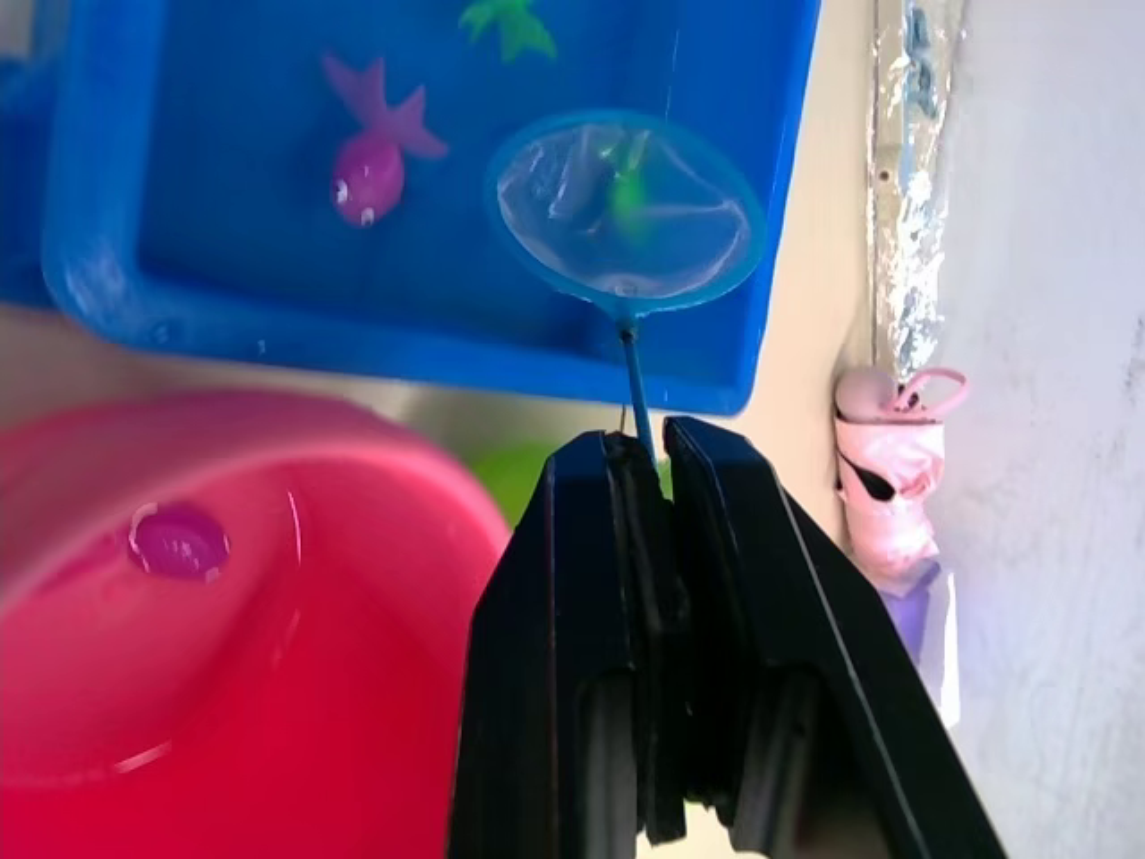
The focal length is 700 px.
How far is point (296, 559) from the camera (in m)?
0.179
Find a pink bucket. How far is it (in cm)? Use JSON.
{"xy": [253, 698], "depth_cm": 17.3}
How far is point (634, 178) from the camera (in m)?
0.192
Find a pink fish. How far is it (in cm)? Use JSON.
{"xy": [367, 169], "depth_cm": 18.1}
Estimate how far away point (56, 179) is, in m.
0.099
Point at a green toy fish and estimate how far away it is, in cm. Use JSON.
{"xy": [523, 31], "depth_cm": 21.4}
